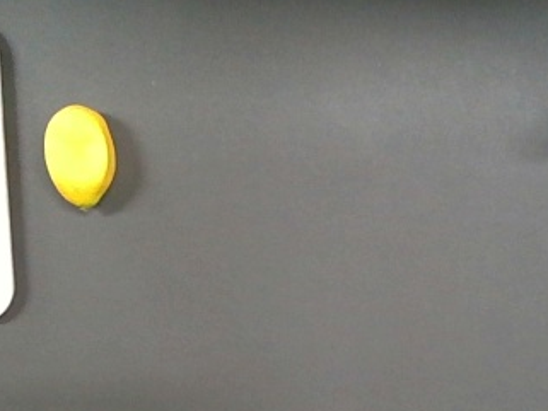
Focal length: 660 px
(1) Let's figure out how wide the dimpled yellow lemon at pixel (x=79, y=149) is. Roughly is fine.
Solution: Approx. 6 cm
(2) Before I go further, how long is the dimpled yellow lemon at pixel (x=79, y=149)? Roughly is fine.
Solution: Approx. 8 cm
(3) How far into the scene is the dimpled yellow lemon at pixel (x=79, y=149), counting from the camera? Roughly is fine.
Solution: Approx. 55 cm
